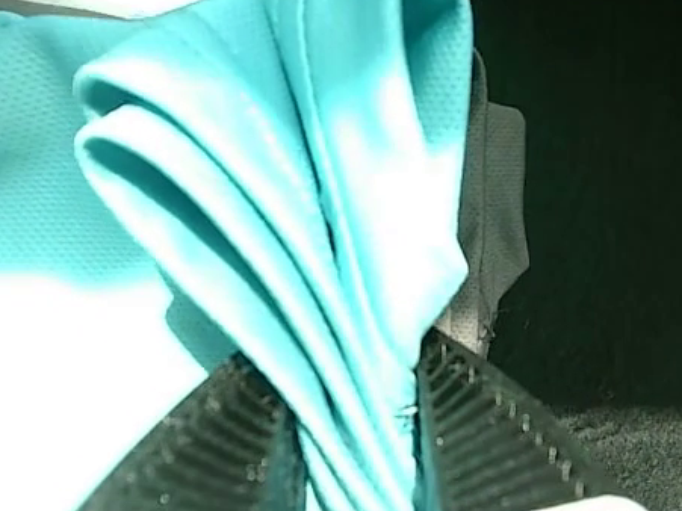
What is the depth value of pixel (486, 408)?
a) 21.8 cm b) 4.9 cm c) 10.3 cm d) 2.3 cm
c
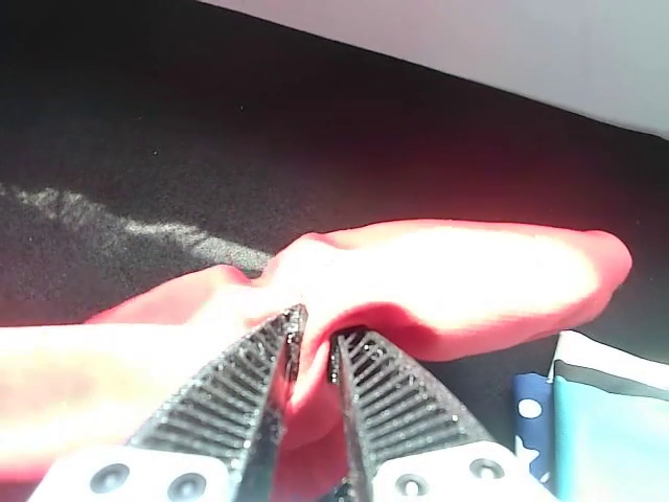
What is the depth value of pixel (22, 265)?
a) 31.9 cm b) 15.4 cm
a
